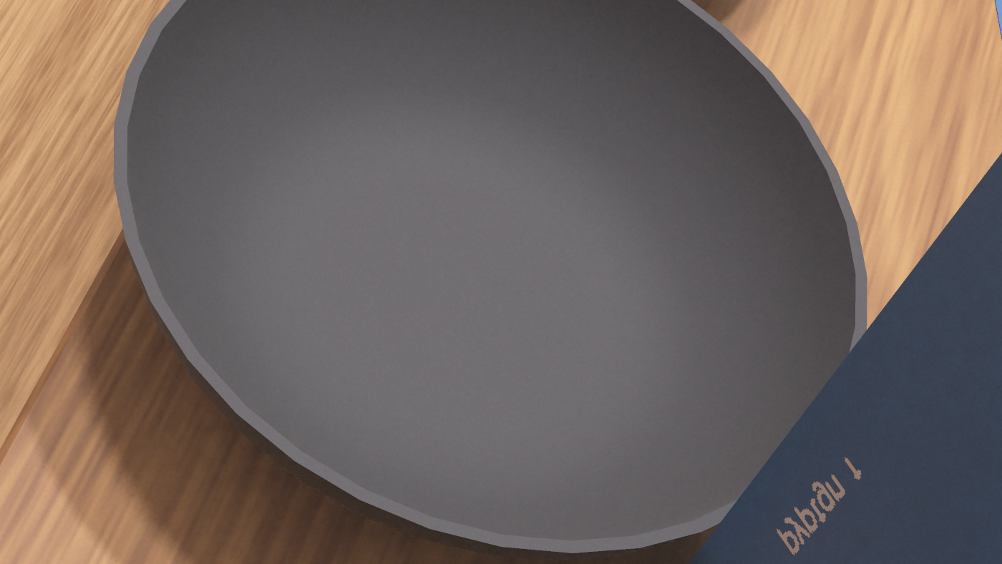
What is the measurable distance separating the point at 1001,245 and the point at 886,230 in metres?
0.237

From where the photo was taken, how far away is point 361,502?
55.6 cm

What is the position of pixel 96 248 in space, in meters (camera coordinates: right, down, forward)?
(-0.217, -0.018, 1.425)

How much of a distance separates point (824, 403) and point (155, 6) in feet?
3.466

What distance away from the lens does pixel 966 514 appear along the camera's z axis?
0.503 metres

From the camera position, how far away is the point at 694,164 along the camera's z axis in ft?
2.204

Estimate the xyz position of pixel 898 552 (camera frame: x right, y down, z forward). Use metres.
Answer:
(0.078, 0.053, 0.523)

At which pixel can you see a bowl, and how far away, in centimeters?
[489,256], 65.7 centimeters

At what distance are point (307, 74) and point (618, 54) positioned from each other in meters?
0.081

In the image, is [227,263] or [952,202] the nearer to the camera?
[227,263]

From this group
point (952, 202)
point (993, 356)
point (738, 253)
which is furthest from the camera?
point (952, 202)

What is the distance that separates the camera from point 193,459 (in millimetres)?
602

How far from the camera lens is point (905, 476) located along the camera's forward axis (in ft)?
1.687

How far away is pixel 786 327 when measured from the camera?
644 millimetres

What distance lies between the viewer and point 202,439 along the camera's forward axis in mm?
606

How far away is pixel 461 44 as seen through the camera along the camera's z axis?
0.674m

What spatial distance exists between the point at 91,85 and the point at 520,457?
35.66 inches
